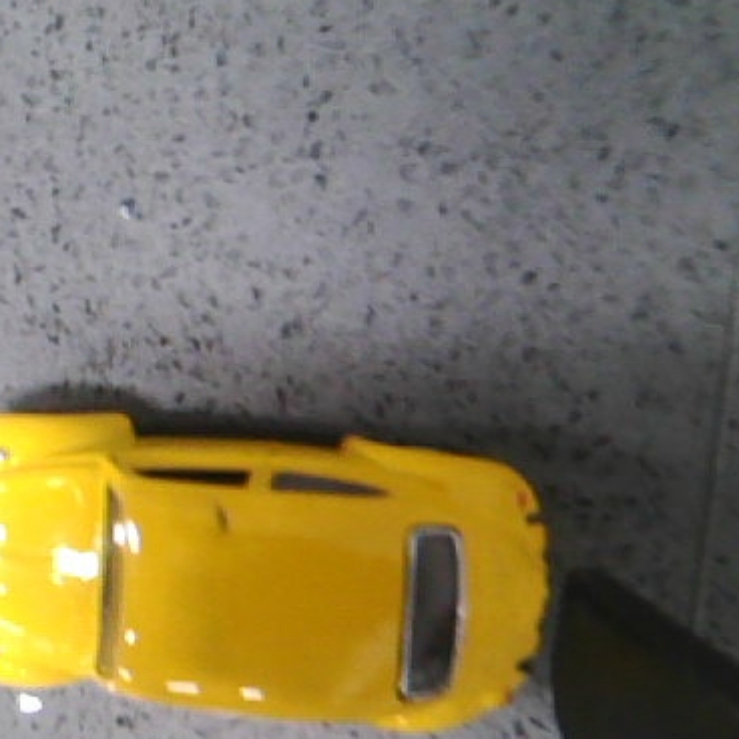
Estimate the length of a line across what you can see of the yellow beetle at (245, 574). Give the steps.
Physical span ≈ 4.3 cm
Endpoints: (232, 709), (259, 443)
Span in the image = √((259 − 232)² + (709 − 443)²) = 267 px
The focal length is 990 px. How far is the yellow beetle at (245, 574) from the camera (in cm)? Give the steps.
Distance = focal length × physical span ÷ span in the image = 990 × 4.3 ÷ 267 = 15.9 cm
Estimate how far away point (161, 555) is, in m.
0.152
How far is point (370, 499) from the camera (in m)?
0.153
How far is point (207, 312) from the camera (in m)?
0.188
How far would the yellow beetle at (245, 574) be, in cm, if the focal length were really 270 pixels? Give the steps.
Distance = focal length × physical span ÷ span in the image = 270 × 4.3 ÷ 267 = 4.3 cm
